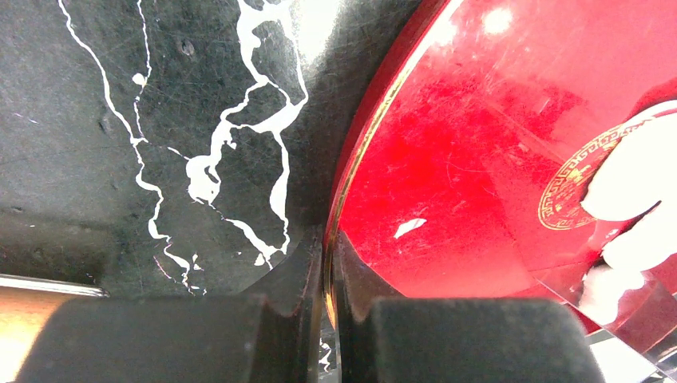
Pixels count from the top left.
I'd like the distance from the camera to the spot at (544, 84). Report lengths in centimetres. Answer in JSON.
Answer: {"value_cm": 12.3}
How much distance lies between the spot at (45, 150) and the spot at (552, 67), point to point? Report lengths in centimetres. Answer in JSON.
Answer: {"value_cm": 16.6}
Give the depth of the spot at (552, 67) relative to the camera. Report lengths in centimetres. Answer in JSON.
Answer: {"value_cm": 12.0}
How far away from the viewer does the spot at (127, 195) sit? Report lengths in centimetres. Answer in JSON.
Answer: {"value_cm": 11.6}
From the spot at (127, 195), how far is the spot at (544, 84)? Report lengths in centimetres. Answer in JSON.
Answer: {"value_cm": 15.2}
